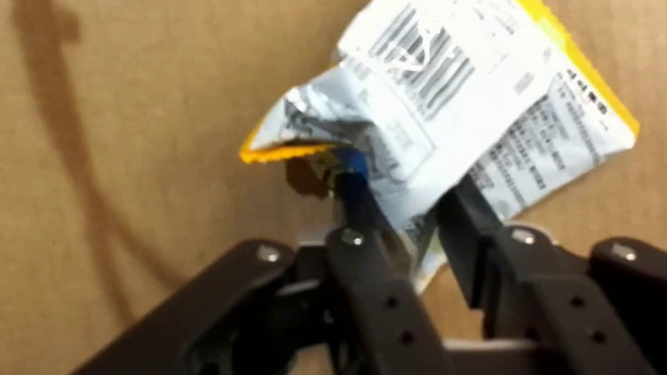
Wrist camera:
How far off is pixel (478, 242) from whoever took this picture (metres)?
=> That's 0.144 m.
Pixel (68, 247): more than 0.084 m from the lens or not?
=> Yes.
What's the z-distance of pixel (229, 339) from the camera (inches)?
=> Roughly 4.0 in from the viewpoint.
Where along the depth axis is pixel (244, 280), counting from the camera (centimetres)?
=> About 11.1 cm.
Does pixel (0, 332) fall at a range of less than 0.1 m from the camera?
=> No.
